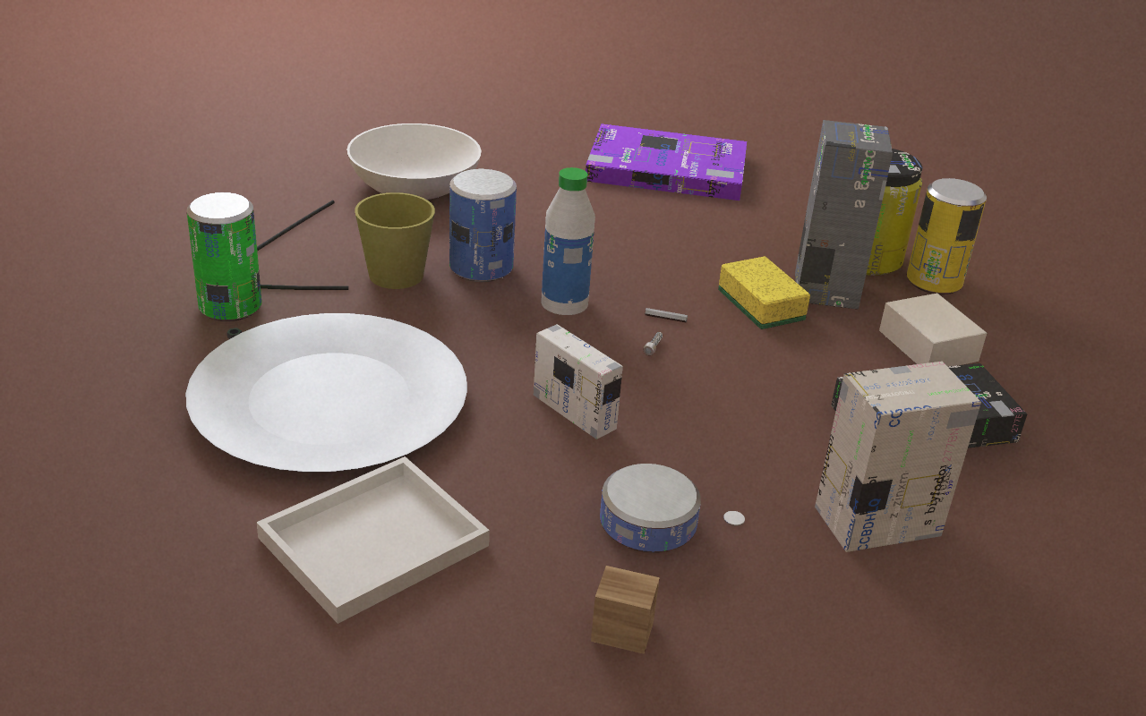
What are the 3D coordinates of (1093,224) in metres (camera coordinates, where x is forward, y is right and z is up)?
(1.635, 0.687, 0.177)

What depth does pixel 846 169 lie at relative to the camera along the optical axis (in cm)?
132.1

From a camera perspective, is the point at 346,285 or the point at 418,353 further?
the point at 346,285

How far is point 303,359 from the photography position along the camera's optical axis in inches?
49.26

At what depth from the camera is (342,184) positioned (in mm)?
1596

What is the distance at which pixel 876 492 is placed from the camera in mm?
1033

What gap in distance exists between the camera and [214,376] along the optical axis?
1.200m

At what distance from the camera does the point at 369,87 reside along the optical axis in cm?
187.8

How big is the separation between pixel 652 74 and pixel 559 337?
93.4 centimetres

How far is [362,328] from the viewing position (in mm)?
1288

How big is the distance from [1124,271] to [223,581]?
3.731 feet

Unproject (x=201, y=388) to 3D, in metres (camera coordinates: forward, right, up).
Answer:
(1.180, -0.353, -0.029)

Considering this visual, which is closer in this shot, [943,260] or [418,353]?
[418,353]

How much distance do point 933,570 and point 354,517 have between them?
19.46 inches

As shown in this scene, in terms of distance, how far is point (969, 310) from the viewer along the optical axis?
142.5 centimetres

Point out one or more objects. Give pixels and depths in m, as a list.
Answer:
- bowl [413, 157]: 1.643 m
- coin [734, 518]: 1.089 m

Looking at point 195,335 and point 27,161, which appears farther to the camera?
point 27,161

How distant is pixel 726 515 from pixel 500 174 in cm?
50.8
